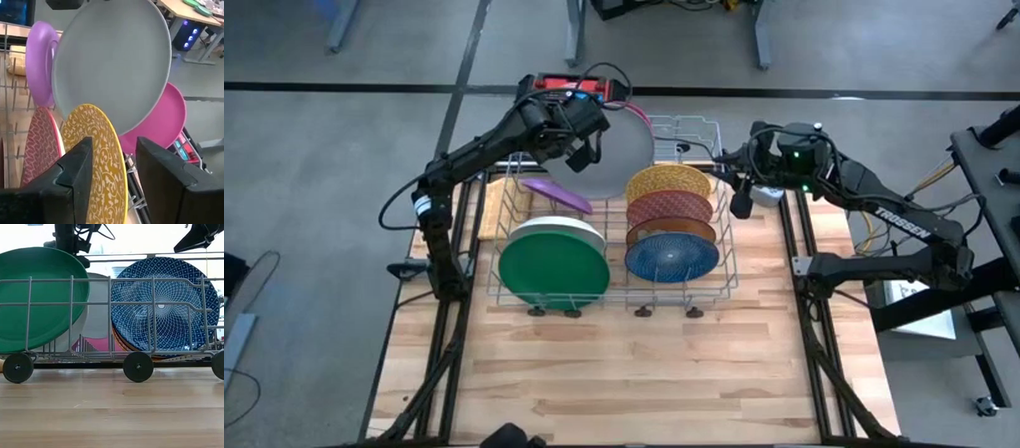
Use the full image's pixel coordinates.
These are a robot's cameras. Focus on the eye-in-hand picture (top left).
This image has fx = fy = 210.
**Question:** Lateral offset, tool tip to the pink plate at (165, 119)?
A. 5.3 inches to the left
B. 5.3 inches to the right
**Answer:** B

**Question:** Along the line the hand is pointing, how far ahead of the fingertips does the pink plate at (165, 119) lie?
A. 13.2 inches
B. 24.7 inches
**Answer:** A

